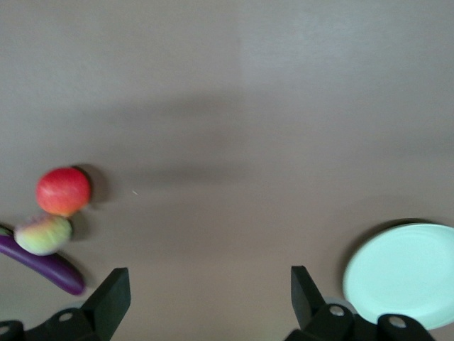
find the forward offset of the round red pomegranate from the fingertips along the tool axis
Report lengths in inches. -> 10.5
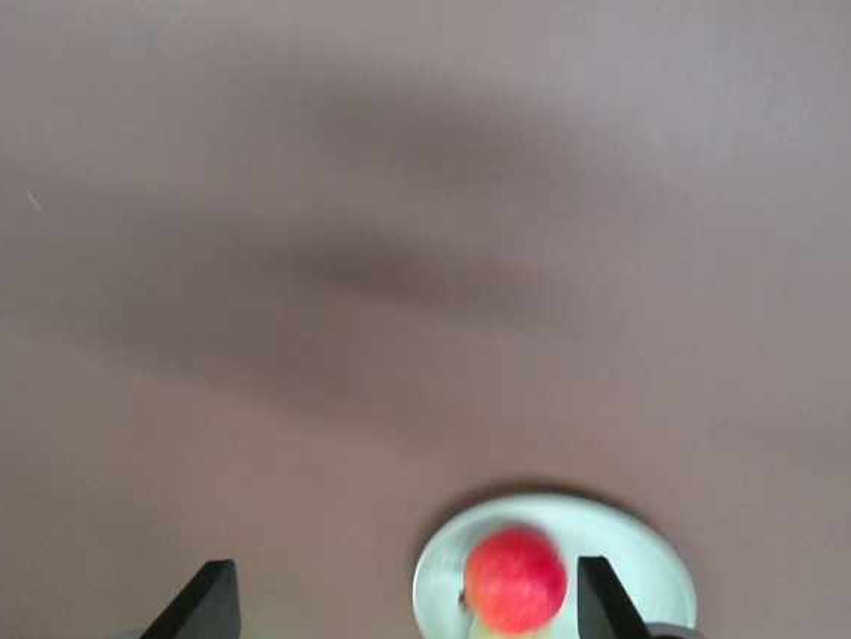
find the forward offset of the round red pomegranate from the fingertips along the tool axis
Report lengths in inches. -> 9.7
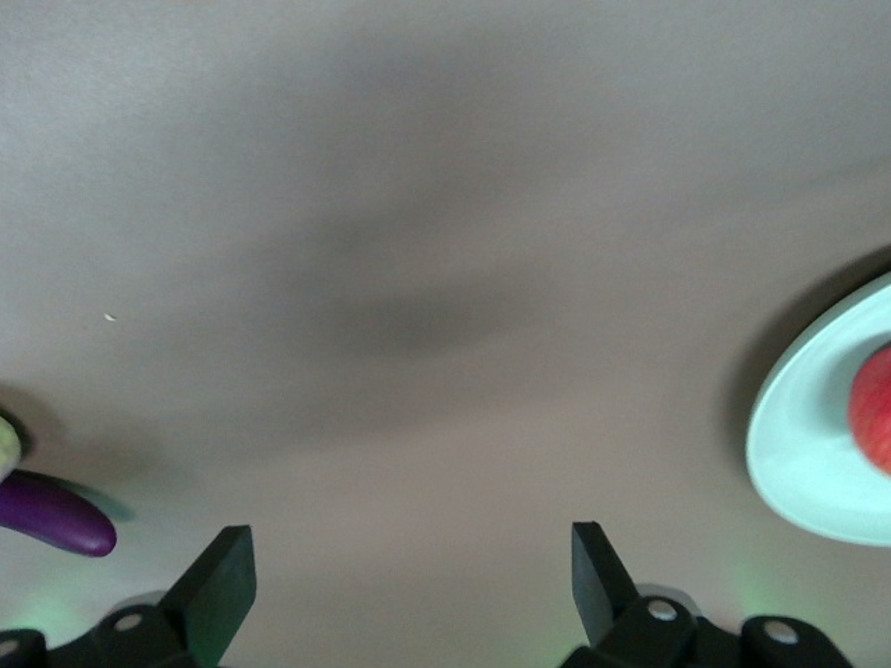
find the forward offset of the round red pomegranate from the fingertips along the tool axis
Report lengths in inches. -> 4.2
